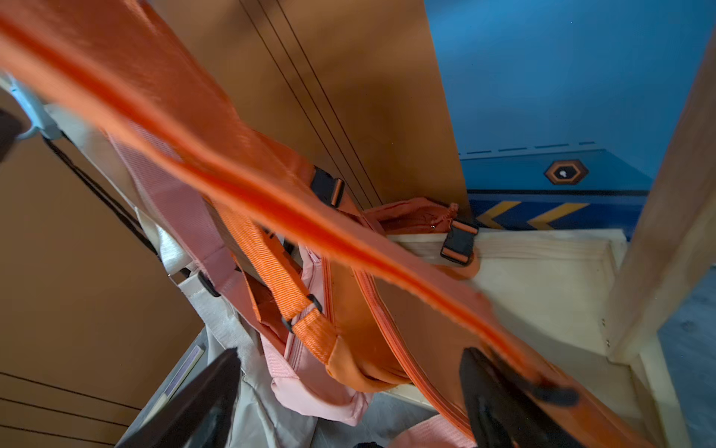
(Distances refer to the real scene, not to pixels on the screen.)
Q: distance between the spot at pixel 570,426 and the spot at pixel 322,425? ~13.9 in
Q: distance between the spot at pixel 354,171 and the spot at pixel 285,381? ~16.3 in
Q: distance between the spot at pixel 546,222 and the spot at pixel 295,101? ~19.7 in
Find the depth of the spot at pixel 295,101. ~19.7 in
